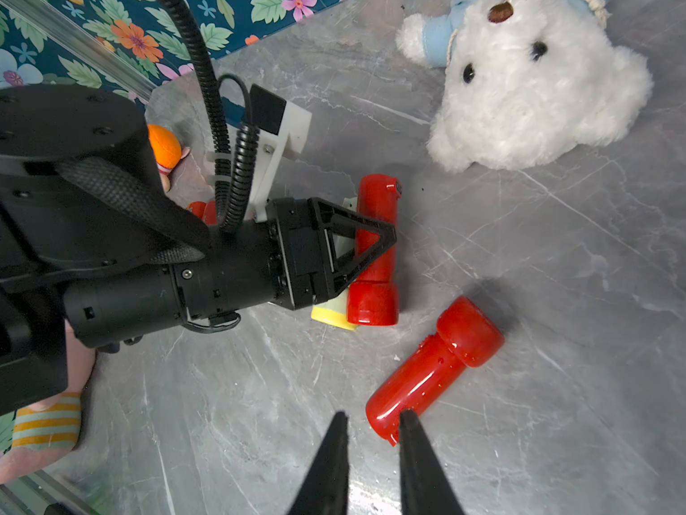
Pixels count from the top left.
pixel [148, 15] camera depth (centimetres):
58.2
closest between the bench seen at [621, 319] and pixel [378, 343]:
bench seen at [621, 319]
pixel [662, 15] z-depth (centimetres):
23.1
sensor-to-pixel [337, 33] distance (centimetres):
44.9
